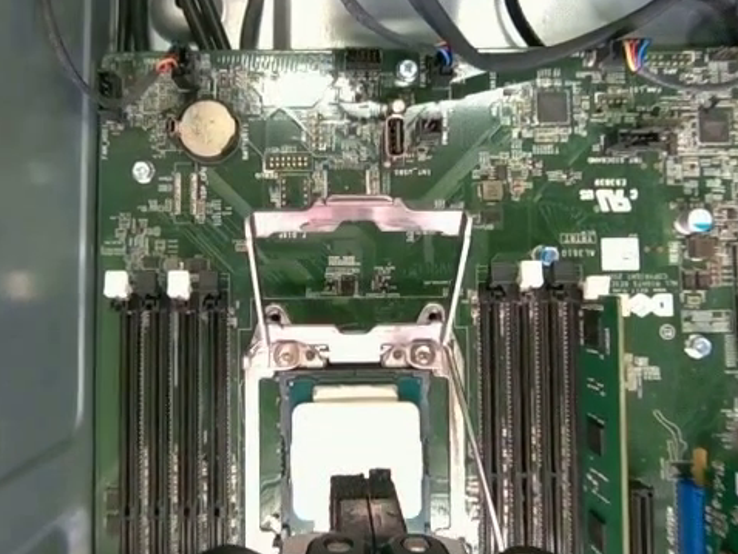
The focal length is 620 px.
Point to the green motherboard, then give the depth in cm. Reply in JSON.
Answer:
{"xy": [195, 229], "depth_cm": 21.2}

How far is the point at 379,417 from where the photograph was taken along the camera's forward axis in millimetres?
206

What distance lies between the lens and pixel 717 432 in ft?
0.729

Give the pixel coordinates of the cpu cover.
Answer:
(355, 219)

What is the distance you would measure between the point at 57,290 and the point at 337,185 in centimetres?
9.8

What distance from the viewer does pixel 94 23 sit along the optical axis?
0.209 meters

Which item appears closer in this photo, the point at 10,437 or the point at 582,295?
the point at 10,437

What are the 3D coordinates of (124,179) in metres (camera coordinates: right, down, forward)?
(-0.087, -0.035, 0.211)

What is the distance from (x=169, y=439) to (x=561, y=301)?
0.142m

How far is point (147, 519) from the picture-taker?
0.207m

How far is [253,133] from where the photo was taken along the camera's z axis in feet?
0.702

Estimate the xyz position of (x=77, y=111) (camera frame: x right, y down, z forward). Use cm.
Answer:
(-9.9, -5.6, 19.8)

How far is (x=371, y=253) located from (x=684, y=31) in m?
0.148

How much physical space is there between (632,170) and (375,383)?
0.118 meters

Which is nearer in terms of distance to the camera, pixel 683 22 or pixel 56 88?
pixel 56 88

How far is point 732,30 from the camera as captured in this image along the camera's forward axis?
0.752 ft

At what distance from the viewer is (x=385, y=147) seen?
21.2 cm

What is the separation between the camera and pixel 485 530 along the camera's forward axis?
0.704 ft

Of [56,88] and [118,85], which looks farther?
[118,85]
